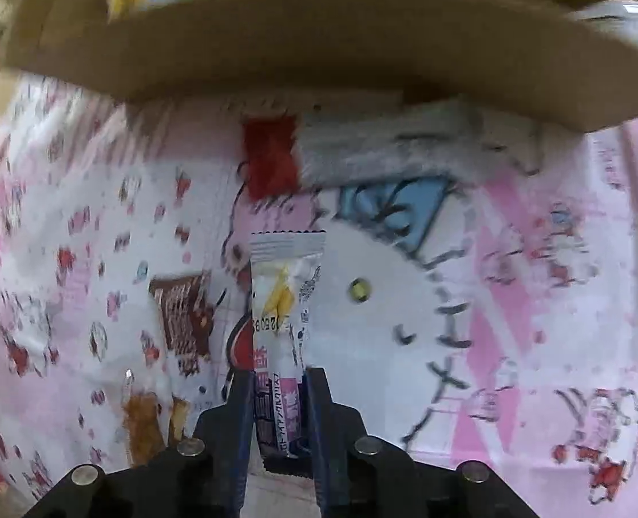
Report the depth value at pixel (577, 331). Maybe 12.0 cm.
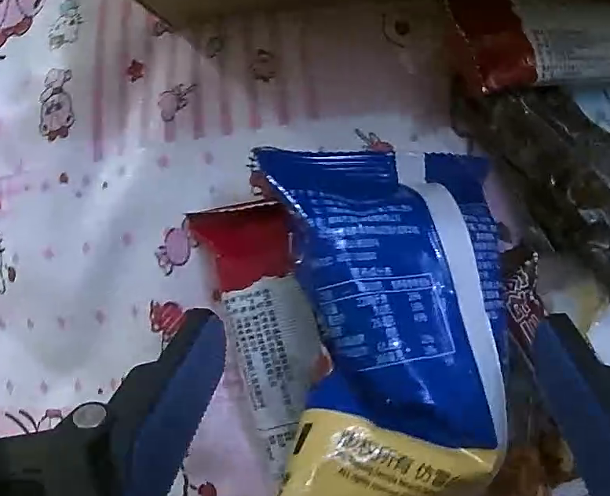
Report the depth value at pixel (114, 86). Maybe 16.0 cm.
